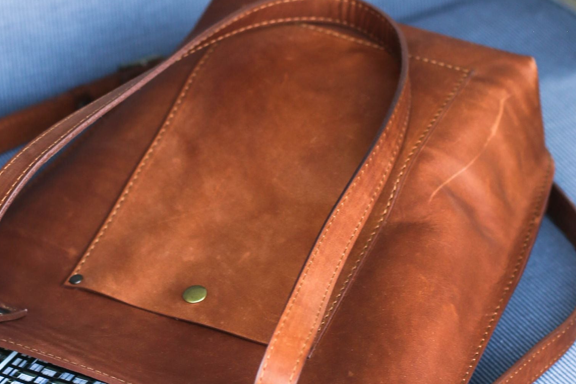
**Next: overall length of the leather flap pocket at pixel x=243, y=176. Report lengths in cm. Write numbers in words.**
twenty-three centimetres

**Tell me if the leather flap pocket at pixel x=243, y=176 would slide into a 7.1 centimetres opening without touching the sides.**
no

**Find the depth of the leather flap pocket at pixel x=243, y=176. Report lengths in cm. Write numbers in words.**
one hundred twenty centimetres

